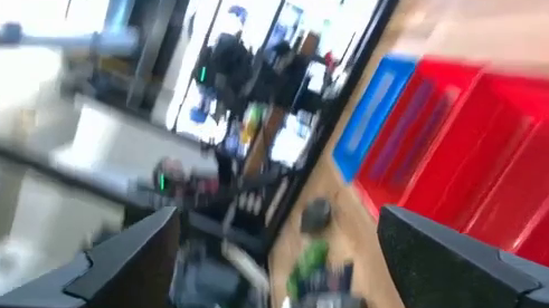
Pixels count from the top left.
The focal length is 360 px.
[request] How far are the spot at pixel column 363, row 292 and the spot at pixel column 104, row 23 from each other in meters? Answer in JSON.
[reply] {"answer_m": 3.52}
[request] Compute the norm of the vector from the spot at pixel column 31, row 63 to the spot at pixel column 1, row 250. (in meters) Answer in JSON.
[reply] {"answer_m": 1.88}
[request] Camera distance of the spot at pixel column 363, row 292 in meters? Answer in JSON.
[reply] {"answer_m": 0.41}
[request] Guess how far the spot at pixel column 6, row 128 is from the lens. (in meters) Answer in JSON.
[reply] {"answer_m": 2.98}
